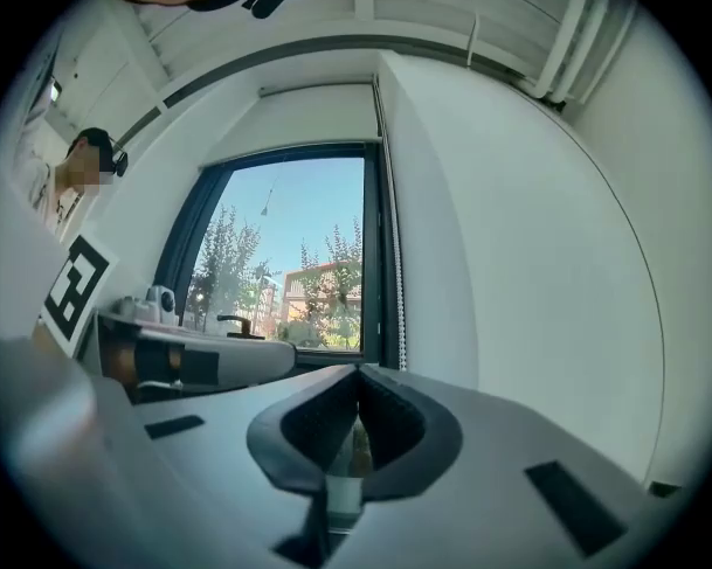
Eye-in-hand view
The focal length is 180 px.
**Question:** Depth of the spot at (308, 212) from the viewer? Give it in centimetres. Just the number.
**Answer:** 49.8

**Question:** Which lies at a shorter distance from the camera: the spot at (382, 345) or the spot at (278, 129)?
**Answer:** spot at (382, 345)

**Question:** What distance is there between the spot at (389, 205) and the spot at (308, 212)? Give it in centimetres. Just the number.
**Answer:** 24.4

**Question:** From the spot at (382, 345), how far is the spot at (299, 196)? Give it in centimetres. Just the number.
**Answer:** 49.6

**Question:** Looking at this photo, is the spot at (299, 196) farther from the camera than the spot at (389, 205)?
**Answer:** yes

